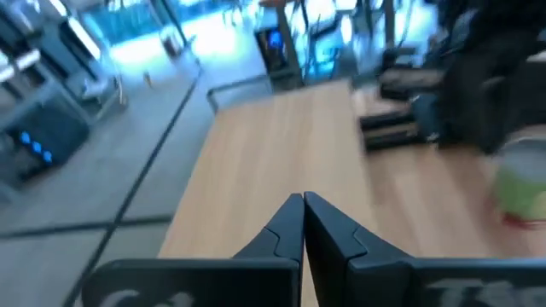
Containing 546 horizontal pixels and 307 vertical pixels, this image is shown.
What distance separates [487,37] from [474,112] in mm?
66

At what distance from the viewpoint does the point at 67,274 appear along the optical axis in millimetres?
1617

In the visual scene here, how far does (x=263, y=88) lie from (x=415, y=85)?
7.691 feet

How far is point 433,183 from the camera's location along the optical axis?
1.243 ft

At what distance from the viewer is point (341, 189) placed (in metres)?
0.241

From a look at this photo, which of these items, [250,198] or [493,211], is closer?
[250,198]

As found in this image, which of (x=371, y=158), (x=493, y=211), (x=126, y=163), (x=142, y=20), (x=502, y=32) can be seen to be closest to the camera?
(x=502, y=32)

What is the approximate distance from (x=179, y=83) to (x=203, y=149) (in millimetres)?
3158

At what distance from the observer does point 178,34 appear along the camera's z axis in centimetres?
362.1

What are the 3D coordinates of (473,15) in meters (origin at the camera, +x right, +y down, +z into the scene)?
(0.156, -0.111, 0.216)

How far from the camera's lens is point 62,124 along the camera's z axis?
2754 millimetres

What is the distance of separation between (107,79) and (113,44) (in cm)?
58.5

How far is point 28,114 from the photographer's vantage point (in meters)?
2.492

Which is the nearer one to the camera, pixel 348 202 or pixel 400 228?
pixel 348 202

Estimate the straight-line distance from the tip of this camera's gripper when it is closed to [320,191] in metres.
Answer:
0.141

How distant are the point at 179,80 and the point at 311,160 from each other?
131.87 inches

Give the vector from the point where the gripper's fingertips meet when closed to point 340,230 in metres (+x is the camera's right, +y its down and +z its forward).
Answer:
(0.007, 0.000, -0.037)

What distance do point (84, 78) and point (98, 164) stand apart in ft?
5.636

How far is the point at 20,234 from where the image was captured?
2.066 meters

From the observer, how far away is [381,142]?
1.458 feet

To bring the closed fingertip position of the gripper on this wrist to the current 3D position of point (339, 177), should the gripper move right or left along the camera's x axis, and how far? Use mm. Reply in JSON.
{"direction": "right", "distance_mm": 48}

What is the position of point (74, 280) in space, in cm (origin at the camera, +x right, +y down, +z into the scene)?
(-115.2, 71.0, 156.7)

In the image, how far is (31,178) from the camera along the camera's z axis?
271.0cm

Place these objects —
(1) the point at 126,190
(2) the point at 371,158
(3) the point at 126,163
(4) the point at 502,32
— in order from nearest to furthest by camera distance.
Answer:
(4) the point at 502,32, (2) the point at 371,158, (1) the point at 126,190, (3) the point at 126,163

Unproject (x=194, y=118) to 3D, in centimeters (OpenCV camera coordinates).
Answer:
(-73.0, -34.0, 250.1)

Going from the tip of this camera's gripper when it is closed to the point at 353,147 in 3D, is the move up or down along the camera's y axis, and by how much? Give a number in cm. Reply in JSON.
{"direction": "up", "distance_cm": 2.7}

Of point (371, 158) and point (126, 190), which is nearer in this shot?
point (371, 158)
